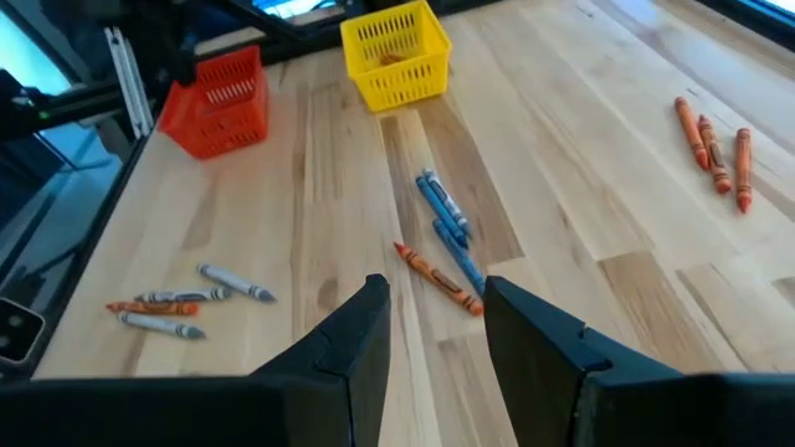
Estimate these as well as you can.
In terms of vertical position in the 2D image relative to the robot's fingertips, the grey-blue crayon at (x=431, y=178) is further up.
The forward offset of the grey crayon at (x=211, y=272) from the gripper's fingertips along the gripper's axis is 0.22 meters.
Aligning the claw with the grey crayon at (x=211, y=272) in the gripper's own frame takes 0.18 meters left and 0.11 meters down.
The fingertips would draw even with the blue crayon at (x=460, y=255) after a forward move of 0.18 meters.
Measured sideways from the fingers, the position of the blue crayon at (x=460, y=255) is 0.03 meters right.
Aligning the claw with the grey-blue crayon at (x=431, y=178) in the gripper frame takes 0.01 meters right and 0.04 meters down.
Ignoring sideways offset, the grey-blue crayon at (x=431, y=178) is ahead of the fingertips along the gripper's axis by 0.26 meters.
